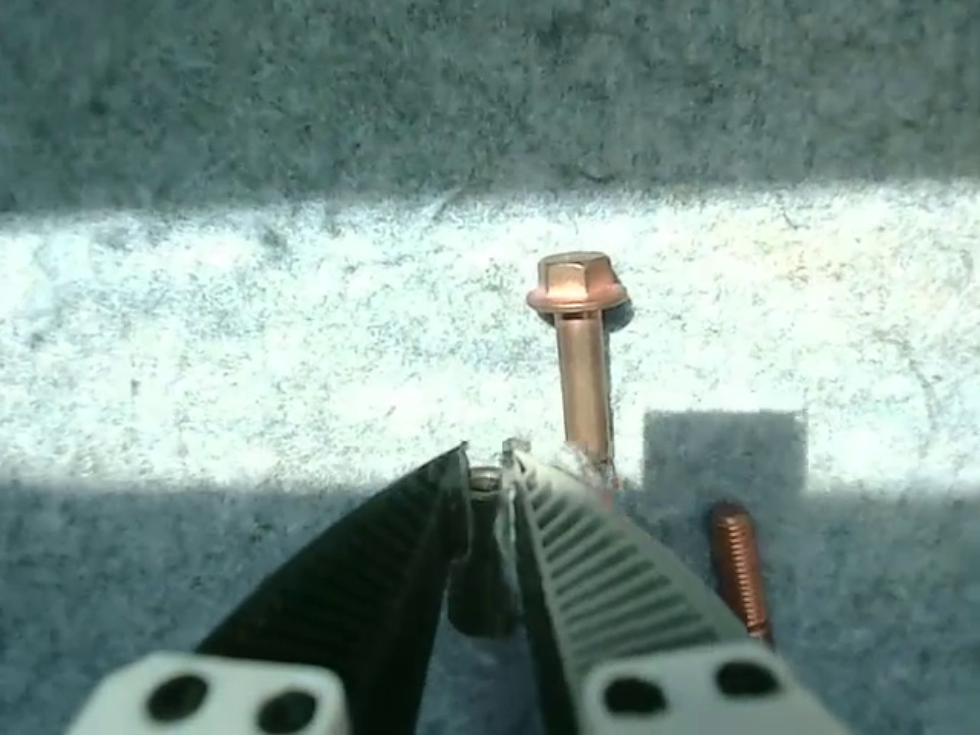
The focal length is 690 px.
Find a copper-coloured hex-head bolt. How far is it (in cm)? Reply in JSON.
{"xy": [579, 284], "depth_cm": 13.5}
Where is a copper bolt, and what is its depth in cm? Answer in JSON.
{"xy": [732, 532], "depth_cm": 15.7}
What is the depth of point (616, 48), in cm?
14.2
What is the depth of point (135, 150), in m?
0.145
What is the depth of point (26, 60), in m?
0.141
